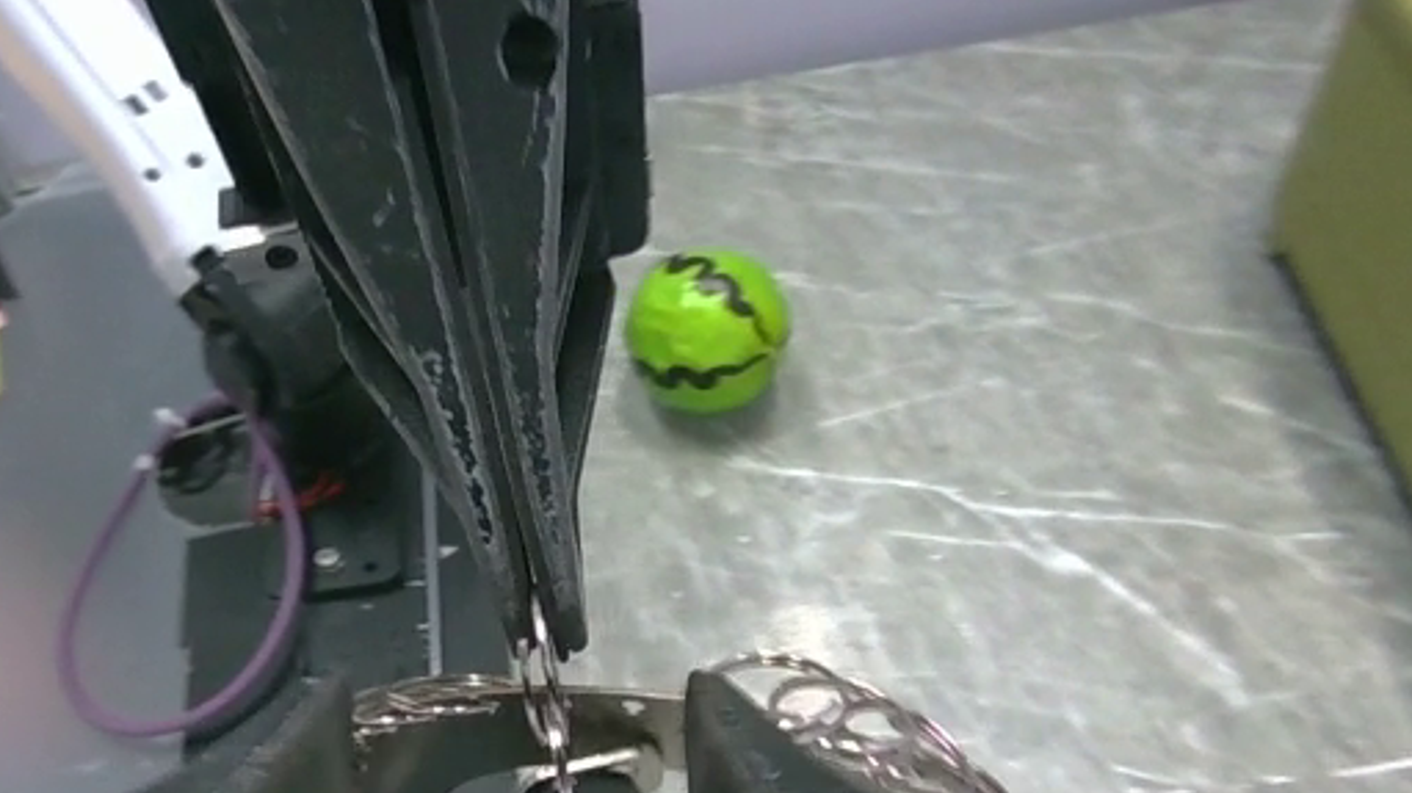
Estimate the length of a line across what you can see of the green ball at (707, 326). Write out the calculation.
Physical size: about 7.8 cm
Opposite edges: (707, 250), (707, 413)
Apparent size = 413 - 250 = 163 px
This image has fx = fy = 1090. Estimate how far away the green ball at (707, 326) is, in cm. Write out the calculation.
Depth = focal length * physical size / apparent size = 1090 * 7.8 / 163 = 52.2 cm
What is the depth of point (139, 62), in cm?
43.4
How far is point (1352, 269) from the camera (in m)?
0.50
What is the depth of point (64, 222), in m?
0.73
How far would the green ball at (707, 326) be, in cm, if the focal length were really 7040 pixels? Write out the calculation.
Depth = focal length * physical size / apparent size = 7040 * 7.8 / 163 = 336.9 cm
